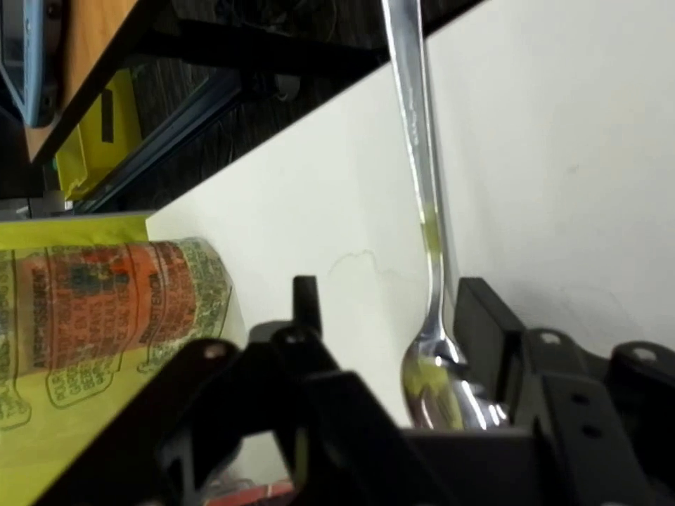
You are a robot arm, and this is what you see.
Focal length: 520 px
camera range to the metal spoon at 424,147 - 192 millimetres
depth reading for the bagged orange bottle at 113,303 - 255 millimetres
closest between the spot at pixel 501,253 and the spot at pixel 409,287 - the spot at pixel 501,253
depth offset the spot at pixel 23,416 relative to the white table at 576,176 - 59 millimetres
